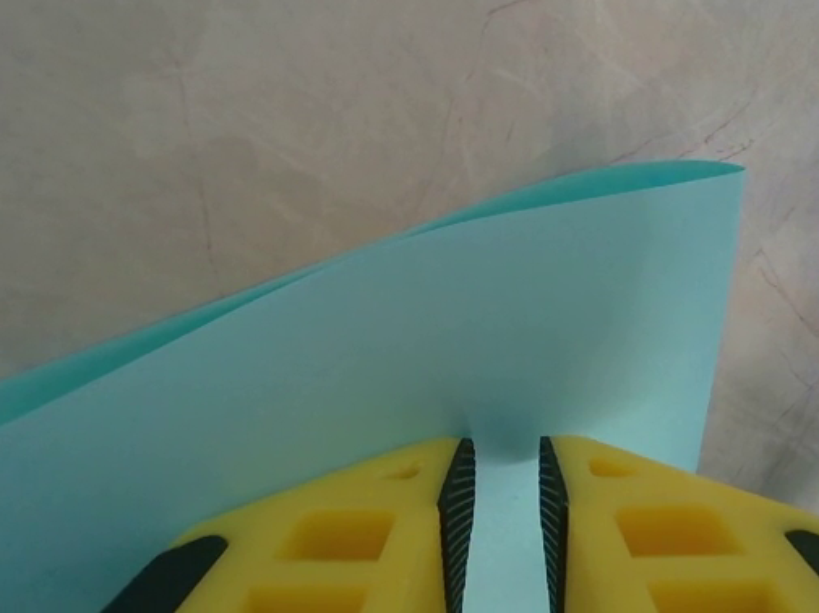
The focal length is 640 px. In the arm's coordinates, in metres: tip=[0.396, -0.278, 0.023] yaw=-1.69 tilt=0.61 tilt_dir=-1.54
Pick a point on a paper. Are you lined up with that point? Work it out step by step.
Paper: at (555, 308)
Spot straight below the gripper: (492, 456)
Error right in the image ≈ 0.009 m
Error up in the image ≈ 0.022 m
Image right, in the arm's axes = (cos(yaw), sin(yaw)) = (cos(-1.69), sin(-1.69)) = (-0.119, -0.993)
Image up, in the arm's axes = (-sin(yaw), cos(yaw)) = (0.993, -0.119)
Move = error right · image right + error up · image up = 0.009 · (-0.119, -0.993) + 0.022 · (0.993, -0.119) = (0.021, -0.012) m
Target = tip + move = (0.396, -0.278) + (0.021, -0.012) = (0.417, -0.290) m
Distance to move = √(0.021² + (-0.012)²) = 0.024 m
Lined up (within 0.02 m)? 0.024 ≥ 0.02, so no
